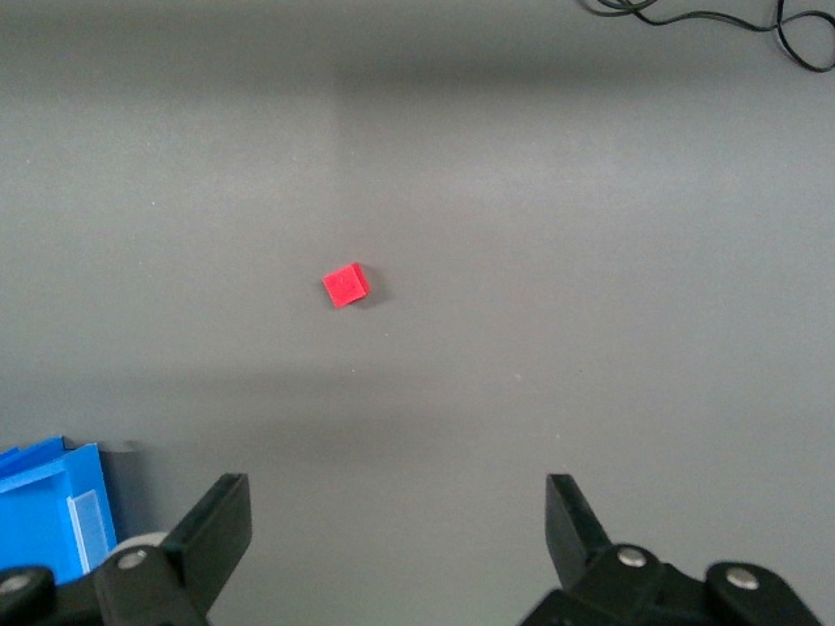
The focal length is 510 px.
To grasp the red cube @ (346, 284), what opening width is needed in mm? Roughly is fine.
46 mm.
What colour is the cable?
The cable is black.
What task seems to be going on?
The gripper seems to be getting ready to pick up a small block.
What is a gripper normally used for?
Grasping and moving objects
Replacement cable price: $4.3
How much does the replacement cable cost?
The replacement cable costs $4.3.
